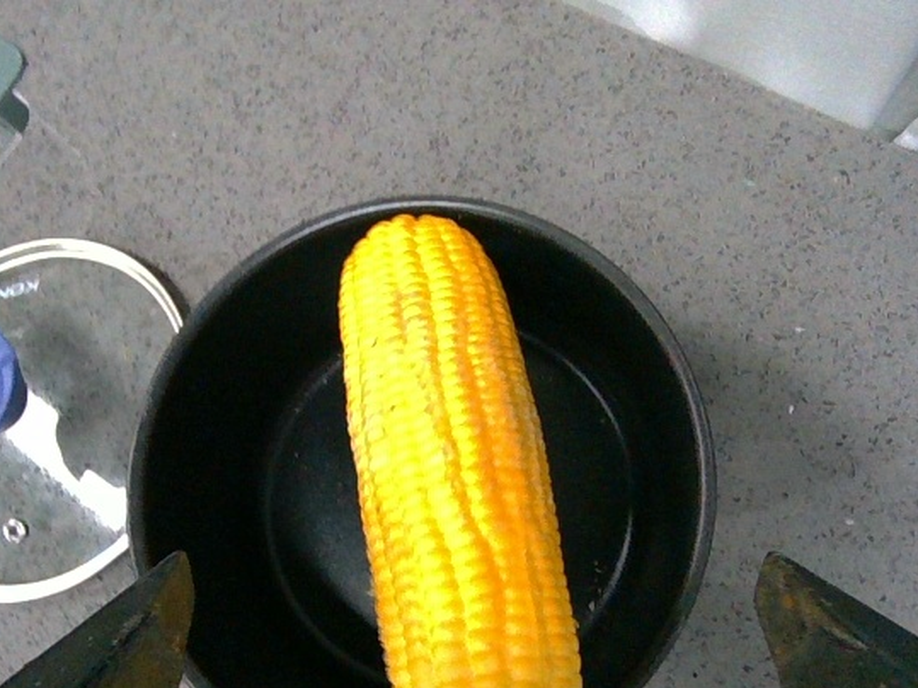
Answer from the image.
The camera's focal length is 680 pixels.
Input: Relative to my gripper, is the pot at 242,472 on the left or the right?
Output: Left.
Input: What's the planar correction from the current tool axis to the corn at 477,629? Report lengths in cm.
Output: 0.8cm to the right / 4.3cm down.
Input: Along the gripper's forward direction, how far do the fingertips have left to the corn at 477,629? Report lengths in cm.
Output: 2.8cm.
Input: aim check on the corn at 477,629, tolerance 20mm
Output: No.
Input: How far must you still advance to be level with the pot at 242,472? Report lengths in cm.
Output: 14.6cm.
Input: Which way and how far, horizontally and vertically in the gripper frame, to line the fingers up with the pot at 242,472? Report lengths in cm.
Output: 7.3cm to the left / 8.4cm down.
